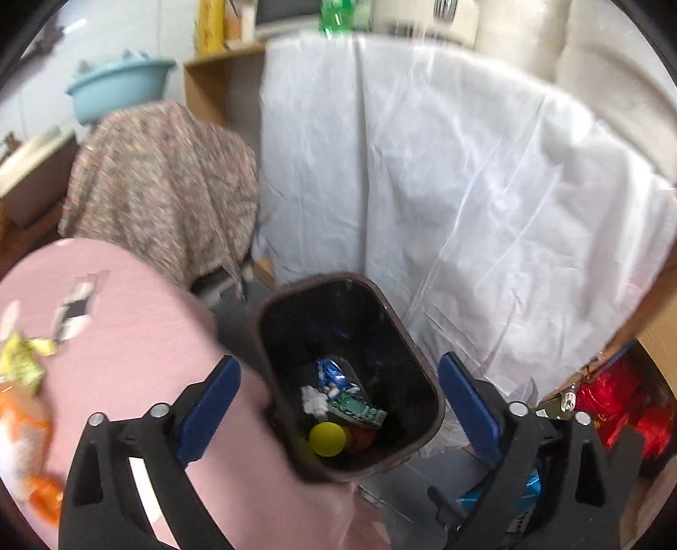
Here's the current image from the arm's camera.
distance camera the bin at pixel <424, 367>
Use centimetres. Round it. 33 centimetres
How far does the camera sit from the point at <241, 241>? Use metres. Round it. 0.86 metres
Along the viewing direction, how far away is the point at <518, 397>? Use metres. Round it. 0.31 metres
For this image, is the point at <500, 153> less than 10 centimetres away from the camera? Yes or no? No
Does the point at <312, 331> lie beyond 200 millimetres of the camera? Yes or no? Yes
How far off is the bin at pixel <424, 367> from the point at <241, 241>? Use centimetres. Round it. 74 centimetres
